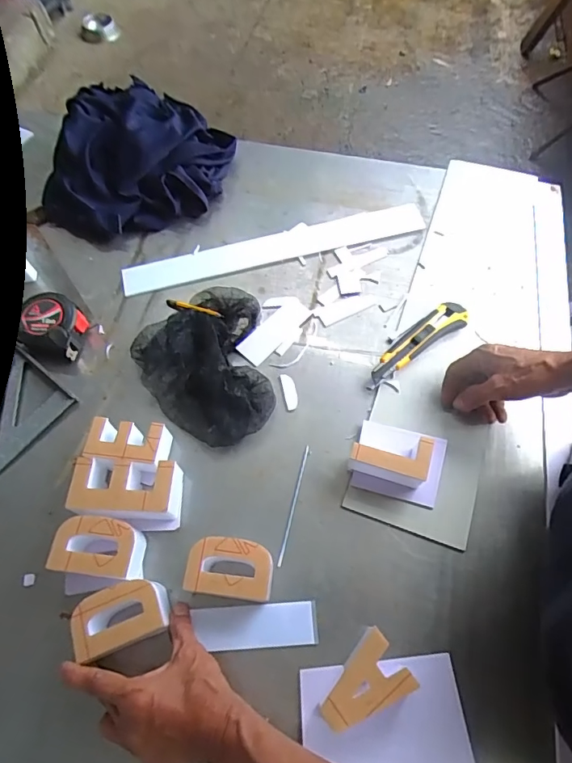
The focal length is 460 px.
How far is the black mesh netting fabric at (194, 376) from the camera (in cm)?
59.4
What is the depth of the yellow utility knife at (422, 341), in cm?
60.7
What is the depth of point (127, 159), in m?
0.67
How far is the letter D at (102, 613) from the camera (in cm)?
45.7
